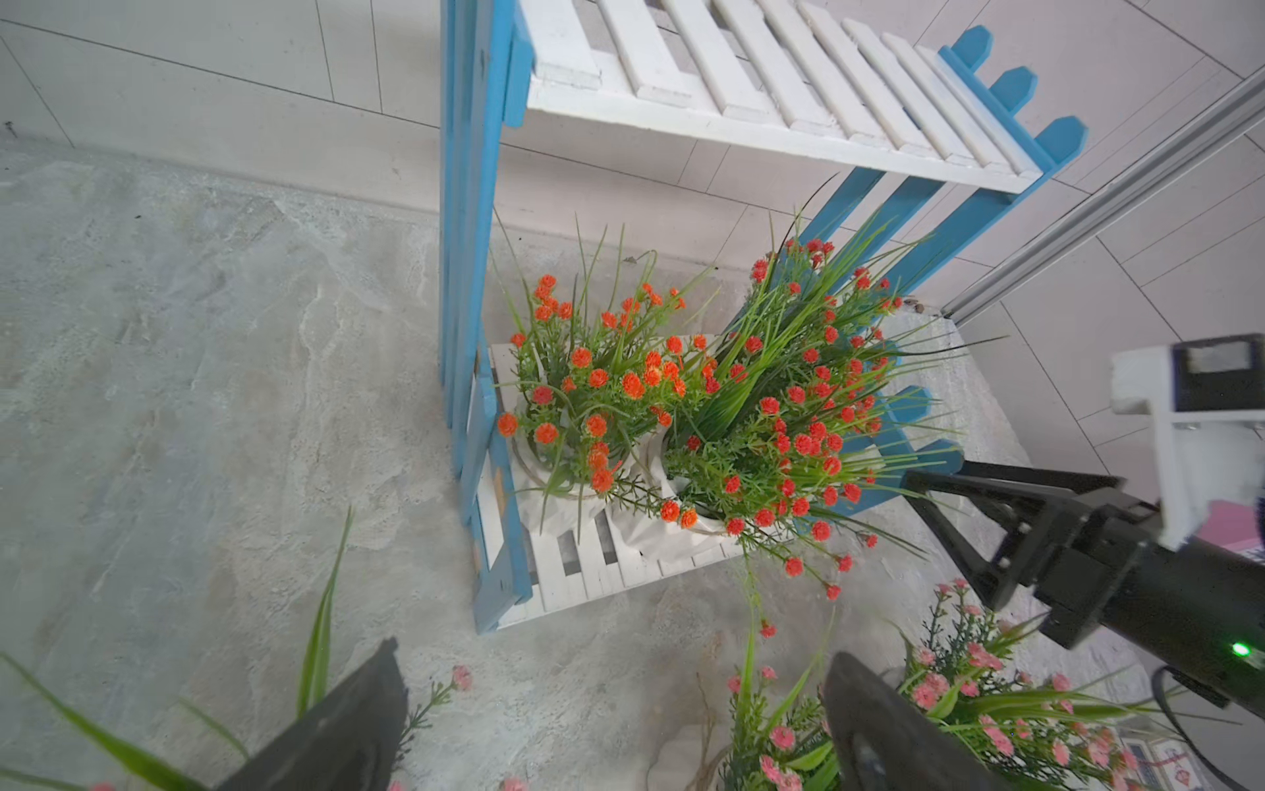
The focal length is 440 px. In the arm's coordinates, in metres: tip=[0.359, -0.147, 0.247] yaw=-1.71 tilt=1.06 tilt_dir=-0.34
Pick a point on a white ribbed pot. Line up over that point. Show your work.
White ribbed pot: at (634, 528)
Going straight down, the gripper lands at: (499, 686)
Error right in the picture ≈ 0.078 m
Error up in the picture ≈ 0.090 m
Picture right, in the arm's axes = (cos(yaw), sin(yaw)) = (cos(-1.71), sin(-1.71)) = (-0.139, -0.990)
Picture up, in the arm's axes = (-sin(yaw), cos(yaw)) = (0.990, -0.139)
Move = error right × picture right + error up × picture up = 0.078 × (-0.139, -0.990) + 0.090 × (0.990, -0.139) = (0.078, -0.090) m
Target = tip + move = (0.359, -0.147) + (0.078, -0.090) = (0.437, -0.237) m
Distance to move = √(0.078² + (-0.090)²) = 0.119 m
Lined up before the move (within 0.02 m)? 0.119 ≥ 0.02, so no
